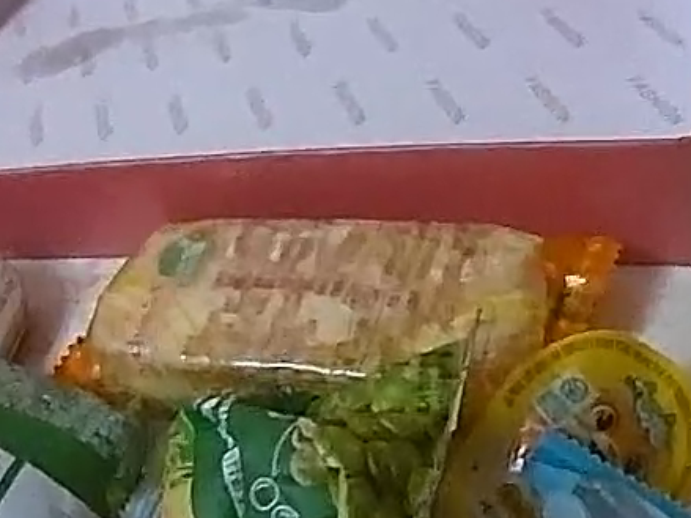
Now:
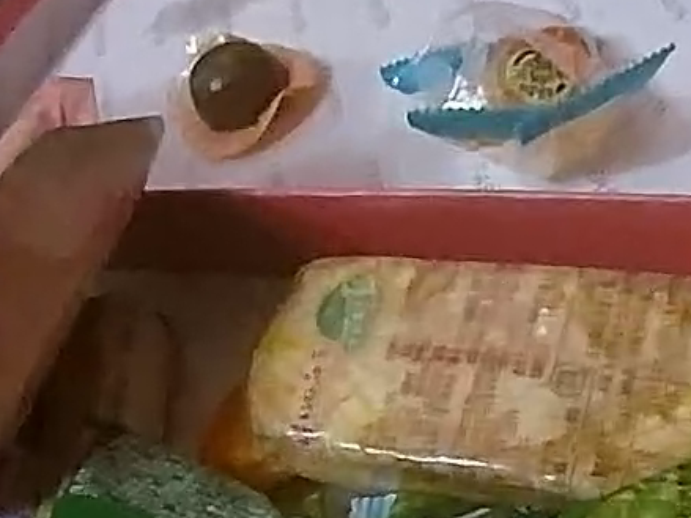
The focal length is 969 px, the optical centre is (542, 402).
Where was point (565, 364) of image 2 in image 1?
[361, 286]
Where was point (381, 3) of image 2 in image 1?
[225, 45]
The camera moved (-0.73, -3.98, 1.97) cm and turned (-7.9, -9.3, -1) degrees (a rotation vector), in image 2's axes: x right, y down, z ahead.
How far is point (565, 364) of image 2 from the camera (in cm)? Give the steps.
Same point in image 1: (361, 286)
Lens distortion: small
Corrected for the turn = (361, 286) rotated by (7.9, 9.3, 1) degrees = (521, 148)
Parallax in y = 148 − 364 = -216 px
Pixels from centre = 148 − 402 = -254 px
Depth = (focal length × move down − pixels from centre × move ahead) / parallax = (969 × (-3.98) − (-254) × 1.97) / (-216) = (-3856.62 − (-500.38)) / (-216) = -3356.24 / (-216) = 15.5 cm
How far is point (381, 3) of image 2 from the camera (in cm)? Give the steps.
Same point in image 1: (225, 45)
Lens distortion: too large to triangulate
Depth by eye ≈ 24.8 cm
